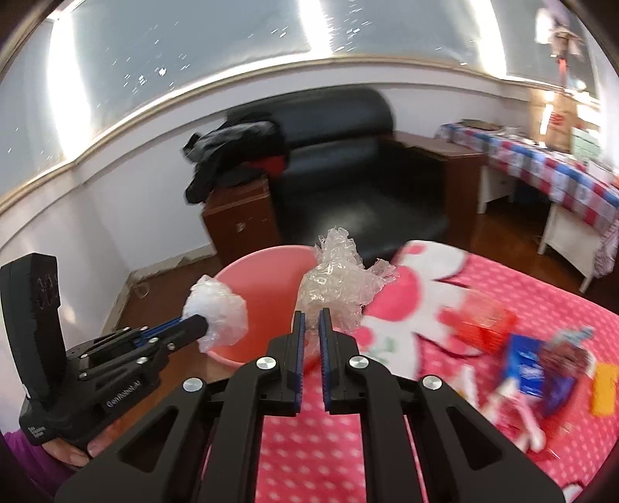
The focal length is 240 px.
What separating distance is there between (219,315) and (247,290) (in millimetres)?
224

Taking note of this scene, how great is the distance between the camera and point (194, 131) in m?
1.010

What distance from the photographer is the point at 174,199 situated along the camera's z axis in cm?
119.2

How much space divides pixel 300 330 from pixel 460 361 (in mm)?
218

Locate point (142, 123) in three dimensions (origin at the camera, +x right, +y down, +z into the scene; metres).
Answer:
(-0.869, -0.681, 0.859)

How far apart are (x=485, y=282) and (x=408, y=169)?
0.675m

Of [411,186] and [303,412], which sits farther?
[411,186]

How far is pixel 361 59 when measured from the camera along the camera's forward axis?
91.3cm

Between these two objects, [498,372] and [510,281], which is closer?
[498,372]

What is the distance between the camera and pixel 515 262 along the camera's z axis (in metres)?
0.879

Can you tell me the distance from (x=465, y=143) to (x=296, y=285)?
4.686ft

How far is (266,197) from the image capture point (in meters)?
0.552

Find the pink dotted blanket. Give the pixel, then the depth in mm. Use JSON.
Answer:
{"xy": [309, 444], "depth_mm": 172}

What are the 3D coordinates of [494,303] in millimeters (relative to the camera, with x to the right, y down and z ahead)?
(236, 61, 235)

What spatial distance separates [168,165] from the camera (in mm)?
1070

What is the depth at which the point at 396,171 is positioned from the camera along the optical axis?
0.908 meters

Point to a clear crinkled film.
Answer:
(341, 279)

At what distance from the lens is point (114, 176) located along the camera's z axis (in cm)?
100.1

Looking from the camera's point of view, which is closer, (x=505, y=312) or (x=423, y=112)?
(x=505, y=312)
